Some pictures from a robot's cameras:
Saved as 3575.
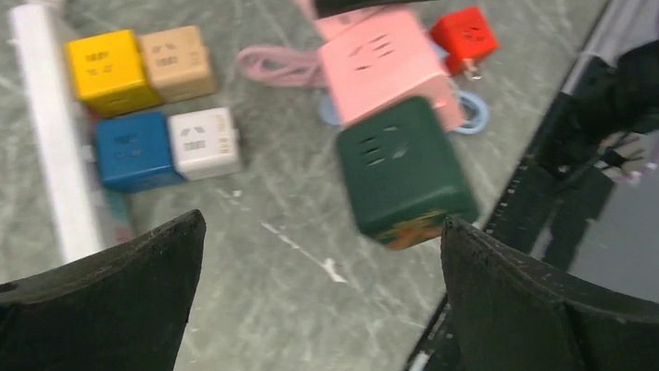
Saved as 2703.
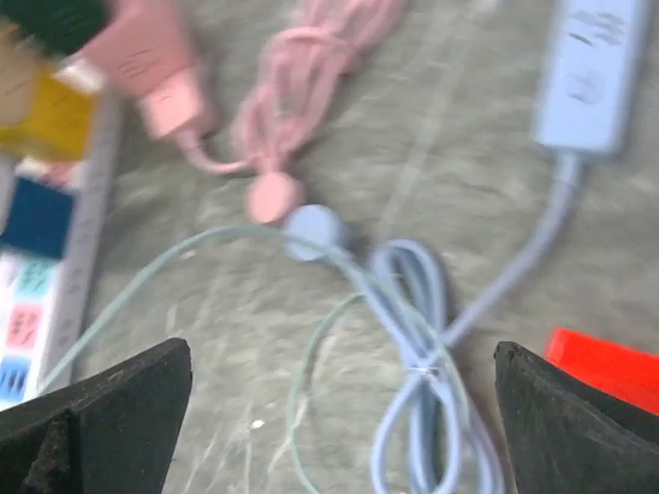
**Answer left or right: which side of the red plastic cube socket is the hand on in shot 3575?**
left

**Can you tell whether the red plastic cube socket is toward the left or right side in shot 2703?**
right

